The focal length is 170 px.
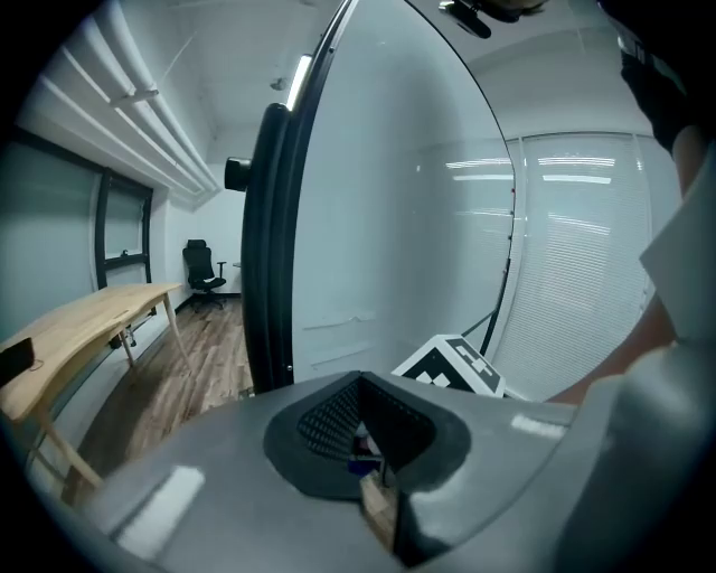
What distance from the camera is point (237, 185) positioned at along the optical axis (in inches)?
3.34

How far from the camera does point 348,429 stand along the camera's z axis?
8.5 centimetres

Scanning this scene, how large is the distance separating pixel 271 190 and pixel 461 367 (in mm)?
180

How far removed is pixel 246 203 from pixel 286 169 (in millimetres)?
34

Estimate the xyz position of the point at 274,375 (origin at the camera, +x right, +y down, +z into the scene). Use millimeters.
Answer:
(-72, 75, 125)

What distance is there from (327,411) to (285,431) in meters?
0.026

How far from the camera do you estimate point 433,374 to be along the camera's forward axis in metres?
0.114

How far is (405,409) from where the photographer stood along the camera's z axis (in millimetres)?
65

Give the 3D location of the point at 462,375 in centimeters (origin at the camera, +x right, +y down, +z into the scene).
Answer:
(7.7, 6.6, 10.7)

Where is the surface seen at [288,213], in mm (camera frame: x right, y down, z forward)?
(-48, -50, 103)

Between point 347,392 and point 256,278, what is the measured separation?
0.296 feet

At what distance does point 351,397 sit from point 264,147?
164mm

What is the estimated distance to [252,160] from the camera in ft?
0.268

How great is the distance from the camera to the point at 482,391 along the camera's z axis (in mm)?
98

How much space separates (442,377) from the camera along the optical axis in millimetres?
111

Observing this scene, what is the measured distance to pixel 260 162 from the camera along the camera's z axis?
0.083m

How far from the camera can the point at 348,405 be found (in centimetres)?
8.5
